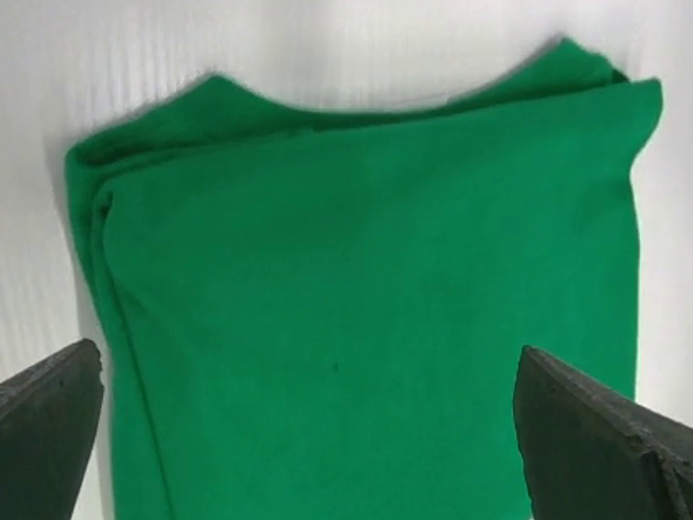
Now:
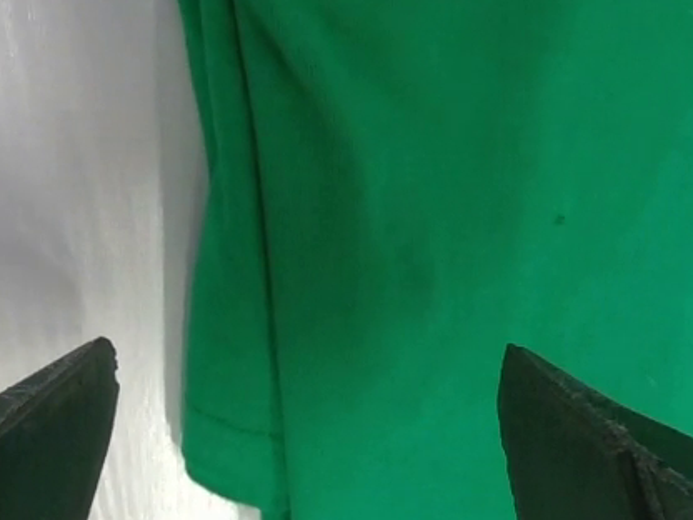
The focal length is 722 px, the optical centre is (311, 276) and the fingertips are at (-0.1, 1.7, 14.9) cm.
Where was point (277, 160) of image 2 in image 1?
[151, 359]
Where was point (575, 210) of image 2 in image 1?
[344, 359]
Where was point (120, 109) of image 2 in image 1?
[58, 341]
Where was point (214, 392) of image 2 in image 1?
[131, 503]
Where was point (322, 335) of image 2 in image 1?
[190, 457]
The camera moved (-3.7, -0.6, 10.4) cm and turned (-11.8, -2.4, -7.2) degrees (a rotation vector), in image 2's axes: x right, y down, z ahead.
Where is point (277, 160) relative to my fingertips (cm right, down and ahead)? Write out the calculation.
Same point in image 1: (151, 359)
Lens distortion: small
Corrected for the turn = (151, 359) rotated by (11.8, 2.4, 7.2) degrees = (183, 191)
Shift in x = 183 - 277 = -94 px
Pixels from centre = 183 - 311 = -128 px
Depth = (focal length × move right - pixels from centre × move ahead) / shift = (722 × (-3.7) - (-128) × 10.4) / (-94) = (-2671.4 - (-1331.2)) / (-94) = -1340.2 / (-94) = 14.3 cm
Right of the camera = (x - centre x) × depth / focal length = (277 - 311) × 14.3 / 722 = -0.7 cm
Down from the camera = (y - centre y) × depth / focal length = (160 - 276) × 14.3 / 722 = -2.3 cm
From the fingertips = (right, down, depth) - fingertips = (-0.7, -2.3, 14.3) - (-0.1, 1.7, 14.9) = (-0.6, -4.0, -0.6) cm
If I closed now, would that point be between the fingertips? no
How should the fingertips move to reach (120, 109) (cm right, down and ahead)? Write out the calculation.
Same point in image 1: (58, 341)
Lens distortion: small
Corrected for the turn = (58, 341) rotated by (11.8, 2.4, 7.2) degrees = (93, 162)
Shift in y = 162 - 109 = 53 px
Pixels from centre = 162 - 276 = -114 px
Depth = (focal length × move down - pixels from centre × move ahead) / shift = (722 × (-0.6) - (-114) × 10.4) / 53 = (-433.2 - (-1185.6)) / 53 = 752.4 / 53 = 14.2 cm
Right of the camera = (x - centre x) × depth / focal length = (120 - 311) × 14.2 / 722 = -3.8 cm
Down from the camera = (y - centre y) × depth / focal length = (109 - 276) × 14.2 / 722 = -3.3 cm
From the fingertips = (right, down, depth) - fingertips = (-3.8, -3.3, 14.2) - (-0.1, 1.7, 14.9) = (-3.7, -5.0, -0.7) cm
If I closed now, would that point be between the fingertips? no
